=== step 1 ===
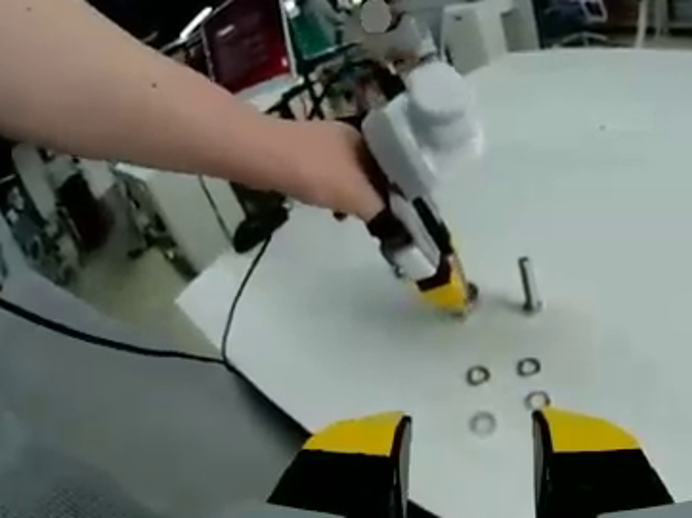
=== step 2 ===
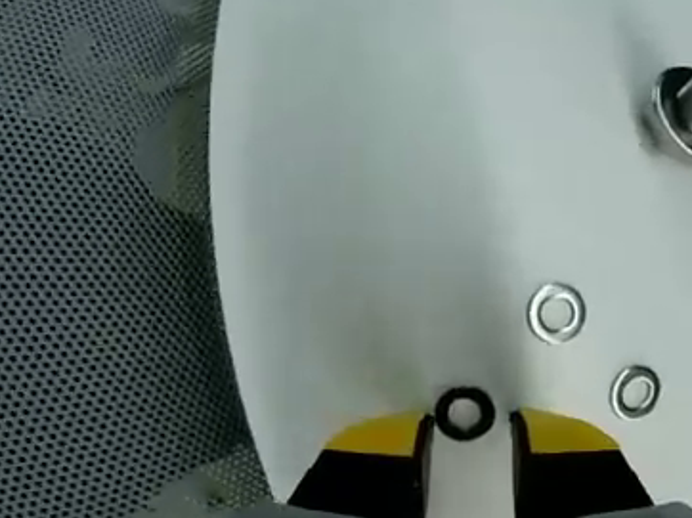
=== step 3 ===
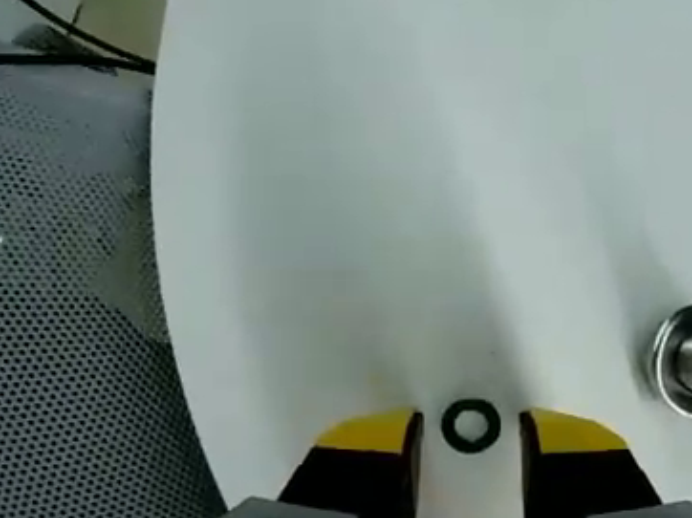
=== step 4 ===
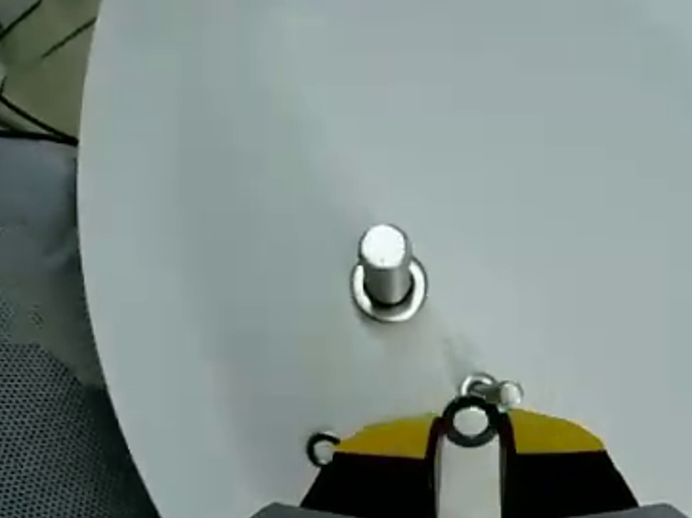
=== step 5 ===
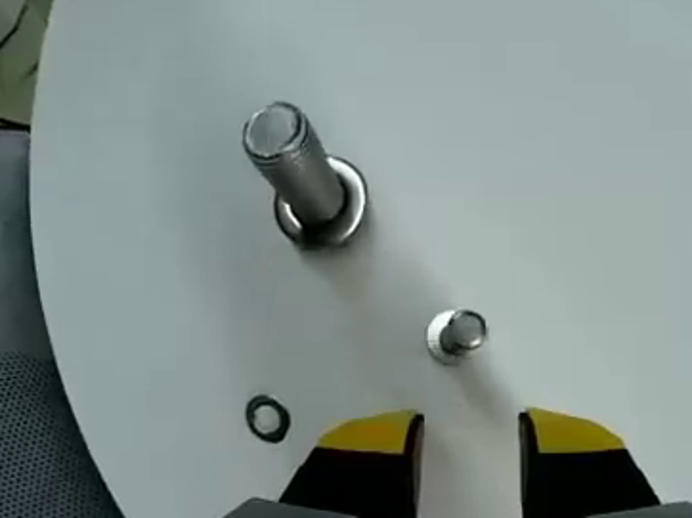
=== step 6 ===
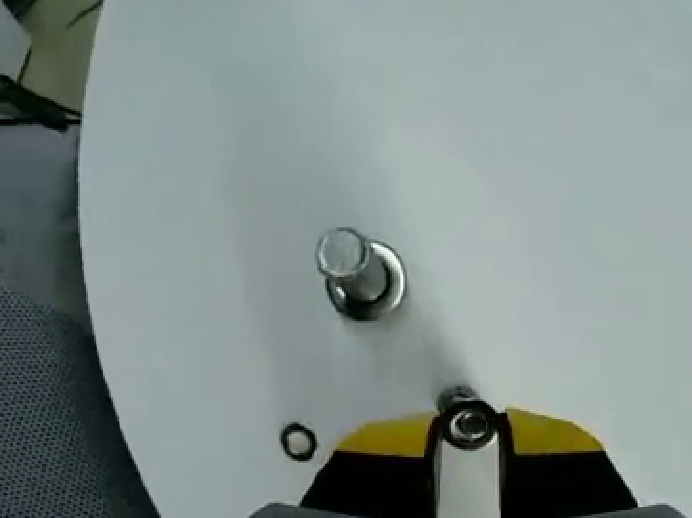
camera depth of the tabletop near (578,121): 19.3 cm.
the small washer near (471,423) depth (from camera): 11.5 cm.
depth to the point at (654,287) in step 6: 16.5 cm.
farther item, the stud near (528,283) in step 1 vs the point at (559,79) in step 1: The point at (559,79) in step 1.
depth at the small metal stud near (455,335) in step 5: 13.8 cm.
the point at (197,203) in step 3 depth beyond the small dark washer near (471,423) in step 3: 4.4 cm.
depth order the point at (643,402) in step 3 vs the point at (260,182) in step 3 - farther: The point at (260,182) in step 3.
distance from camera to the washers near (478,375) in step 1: 30.5 cm.
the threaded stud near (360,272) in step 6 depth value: 12.9 cm.
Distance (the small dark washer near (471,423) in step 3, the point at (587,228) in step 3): 7.7 cm.
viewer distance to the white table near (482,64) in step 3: 14.1 cm.
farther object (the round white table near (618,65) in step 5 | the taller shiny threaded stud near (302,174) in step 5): The round white table.
